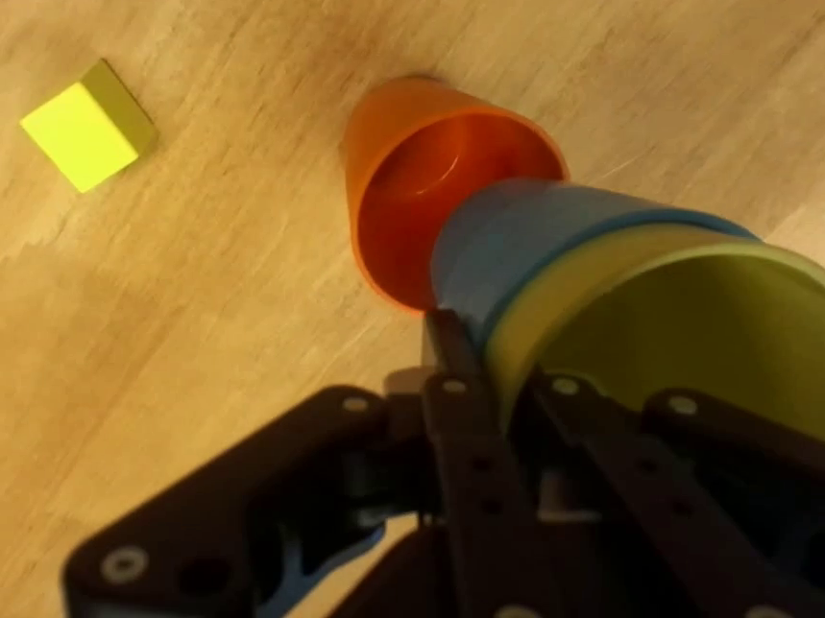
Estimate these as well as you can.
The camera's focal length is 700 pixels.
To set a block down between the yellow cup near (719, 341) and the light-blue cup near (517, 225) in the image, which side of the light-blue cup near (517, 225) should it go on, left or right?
Right.
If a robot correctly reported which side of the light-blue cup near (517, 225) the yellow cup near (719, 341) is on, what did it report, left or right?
Right.
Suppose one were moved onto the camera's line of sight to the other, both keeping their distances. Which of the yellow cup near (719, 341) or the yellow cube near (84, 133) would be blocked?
The yellow cube.
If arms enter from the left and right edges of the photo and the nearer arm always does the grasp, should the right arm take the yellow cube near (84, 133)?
No.
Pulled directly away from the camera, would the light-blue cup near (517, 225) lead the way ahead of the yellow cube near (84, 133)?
No.
